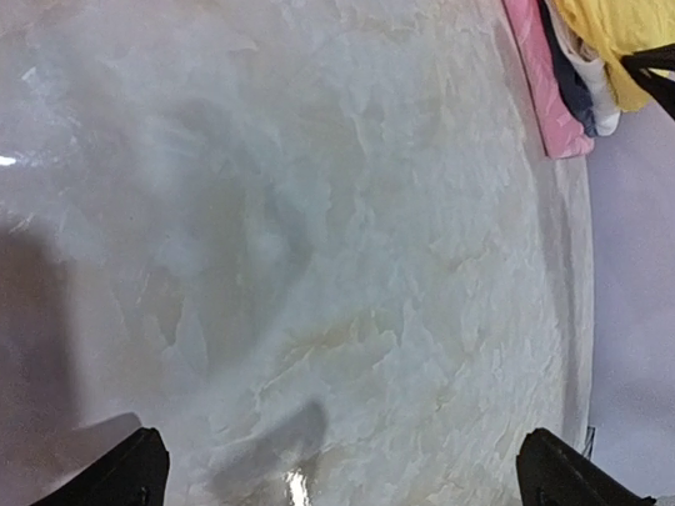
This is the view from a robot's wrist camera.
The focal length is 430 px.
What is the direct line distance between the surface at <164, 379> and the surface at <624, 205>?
610 millimetres.
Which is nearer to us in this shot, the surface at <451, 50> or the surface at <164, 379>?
The surface at <164, 379>.
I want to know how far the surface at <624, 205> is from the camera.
506 millimetres.
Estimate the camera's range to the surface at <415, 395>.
202 millimetres.
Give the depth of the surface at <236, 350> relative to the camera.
132 millimetres.
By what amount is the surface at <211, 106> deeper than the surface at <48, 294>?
35 millimetres.
